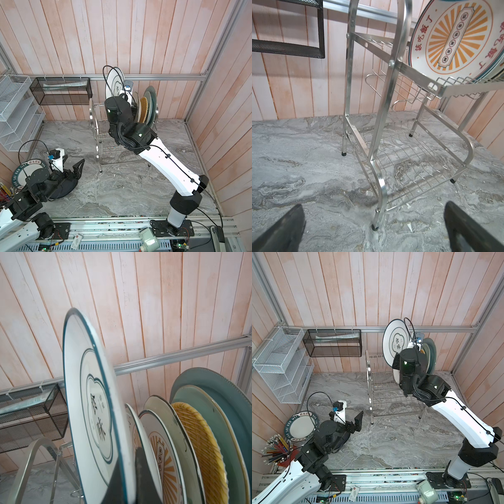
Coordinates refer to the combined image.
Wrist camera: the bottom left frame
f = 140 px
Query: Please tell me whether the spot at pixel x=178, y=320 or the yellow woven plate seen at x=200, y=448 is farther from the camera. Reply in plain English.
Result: The spot at pixel x=178, y=320 sits farther back.
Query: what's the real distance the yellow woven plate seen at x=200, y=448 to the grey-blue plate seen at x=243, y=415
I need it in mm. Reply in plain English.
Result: The distance is about 71 mm.
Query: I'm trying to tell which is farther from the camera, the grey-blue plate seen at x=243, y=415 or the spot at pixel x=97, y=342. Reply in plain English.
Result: The farther one is the grey-blue plate seen at x=243, y=415.
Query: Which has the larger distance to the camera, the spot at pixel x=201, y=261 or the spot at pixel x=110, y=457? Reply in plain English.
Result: The more distant is the spot at pixel x=201, y=261.
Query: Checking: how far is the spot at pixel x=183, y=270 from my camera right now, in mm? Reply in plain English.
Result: Approximately 419 mm.
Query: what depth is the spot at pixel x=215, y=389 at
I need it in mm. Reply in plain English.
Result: It's 196 mm away.
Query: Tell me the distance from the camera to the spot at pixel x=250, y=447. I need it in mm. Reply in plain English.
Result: Estimated at 153 mm.
